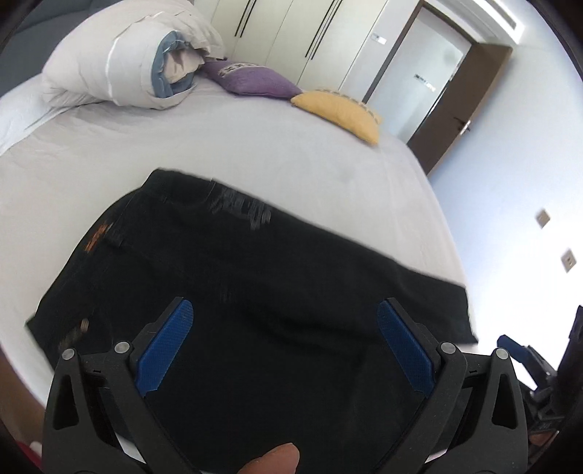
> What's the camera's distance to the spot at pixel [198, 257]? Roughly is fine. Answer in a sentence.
The spot at pixel [198, 257] sits about 28 cm away.
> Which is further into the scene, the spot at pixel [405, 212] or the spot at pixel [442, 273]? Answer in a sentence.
The spot at pixel [405, 212] is further.
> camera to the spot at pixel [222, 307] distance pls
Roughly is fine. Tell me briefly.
Approximately 26 cm.
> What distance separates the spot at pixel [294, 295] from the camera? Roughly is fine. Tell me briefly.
Around 30 cm.
